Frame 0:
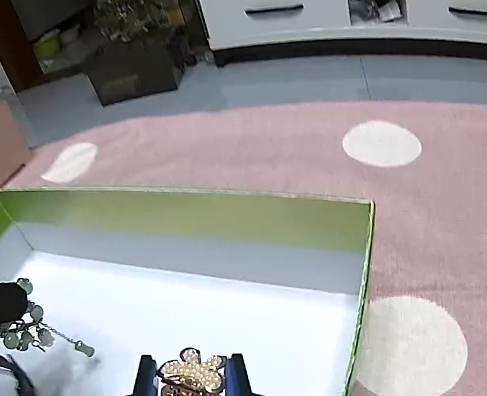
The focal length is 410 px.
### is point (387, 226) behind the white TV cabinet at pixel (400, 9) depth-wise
No.

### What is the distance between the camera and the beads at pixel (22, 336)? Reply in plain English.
About 19.0 centimetres from the camera.

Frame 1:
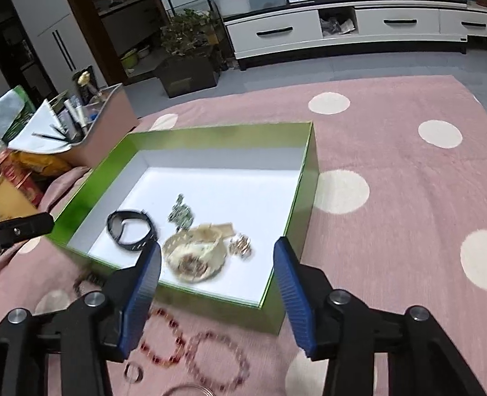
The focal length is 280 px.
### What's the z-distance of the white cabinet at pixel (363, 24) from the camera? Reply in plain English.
137.5 centimetres from the camera.

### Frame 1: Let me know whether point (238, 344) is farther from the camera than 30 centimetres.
No.

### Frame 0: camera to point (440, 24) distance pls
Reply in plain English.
Estimated at 144.9 centimetres.

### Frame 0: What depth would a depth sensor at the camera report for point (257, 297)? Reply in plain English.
Roughly 24.5 centimetres from the viewpoint.

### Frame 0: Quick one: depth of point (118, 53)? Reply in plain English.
It's about 159.4 centimetres away.

